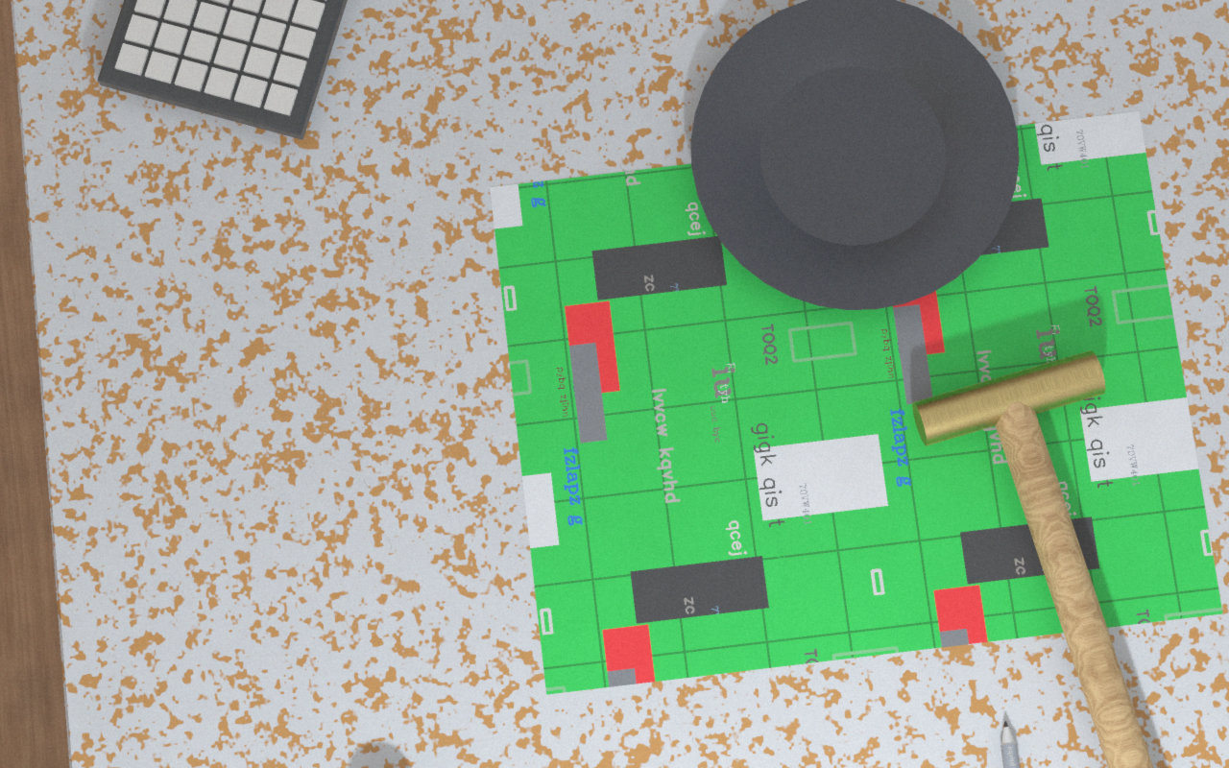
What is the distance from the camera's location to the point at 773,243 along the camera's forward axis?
1415 mm

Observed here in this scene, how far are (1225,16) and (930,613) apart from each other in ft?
1.354

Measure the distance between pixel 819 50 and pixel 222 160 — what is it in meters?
0.370

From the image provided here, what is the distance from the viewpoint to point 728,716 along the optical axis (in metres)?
1.373

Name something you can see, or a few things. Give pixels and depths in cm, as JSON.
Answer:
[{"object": "plate", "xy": [855, 153], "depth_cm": 143.2}]

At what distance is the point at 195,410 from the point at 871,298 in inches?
16.10

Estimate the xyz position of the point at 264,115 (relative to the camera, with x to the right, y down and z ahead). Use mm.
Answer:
(-212, -163, 1430)

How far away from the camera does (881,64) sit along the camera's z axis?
4.727ft

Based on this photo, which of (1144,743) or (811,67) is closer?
(1144,743)

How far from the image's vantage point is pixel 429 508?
1.398m

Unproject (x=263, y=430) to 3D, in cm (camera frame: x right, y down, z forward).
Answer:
(-20.9, 2.8, 140.8)

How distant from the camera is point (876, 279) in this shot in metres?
1.409

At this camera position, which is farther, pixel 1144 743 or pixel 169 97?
pixel 169 97

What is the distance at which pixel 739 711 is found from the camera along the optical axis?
1374mm

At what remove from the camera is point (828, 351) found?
1.413 m

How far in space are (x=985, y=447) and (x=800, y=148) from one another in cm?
21.3

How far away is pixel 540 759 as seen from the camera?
1370 millimetres
